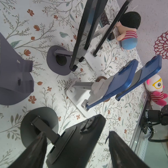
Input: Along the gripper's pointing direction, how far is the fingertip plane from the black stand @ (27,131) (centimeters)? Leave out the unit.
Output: 7.4
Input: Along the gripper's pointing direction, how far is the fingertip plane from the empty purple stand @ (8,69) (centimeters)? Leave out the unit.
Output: 5.0
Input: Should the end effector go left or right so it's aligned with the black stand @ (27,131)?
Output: left
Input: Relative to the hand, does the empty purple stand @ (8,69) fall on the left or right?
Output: left
